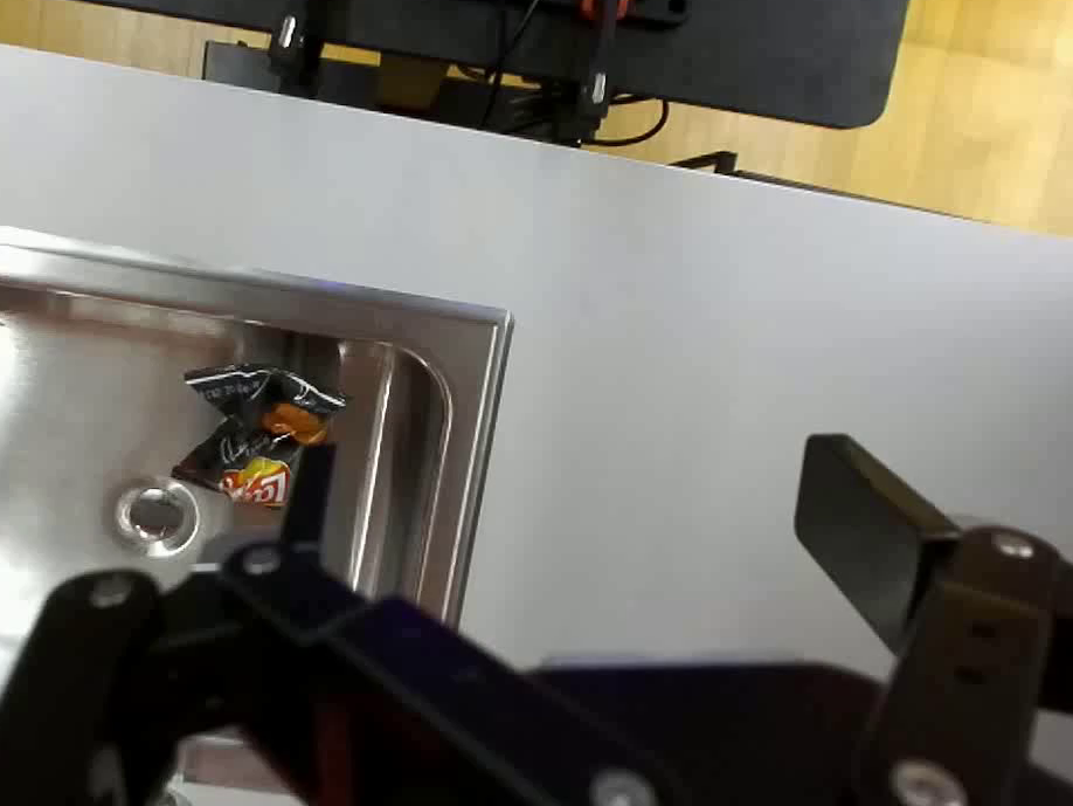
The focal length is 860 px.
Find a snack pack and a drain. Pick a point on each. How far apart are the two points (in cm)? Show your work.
Snack pack: at (269, 400), depth ≈ 63.5 cm
Drain: at (154, 505), depth ≈ 67.8 cm
Gap across the image ≈ 12.9 cm
Depth gap = 67.8 - 63.5 = 4.3 cm
Distance = sqrt(gap across the image^2 + depth gap^2) = sqrt(12.9^2 + 4.3^2) = 13.6 cm
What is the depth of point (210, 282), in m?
0.55
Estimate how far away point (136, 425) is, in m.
0.67
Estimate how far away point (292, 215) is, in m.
0.56
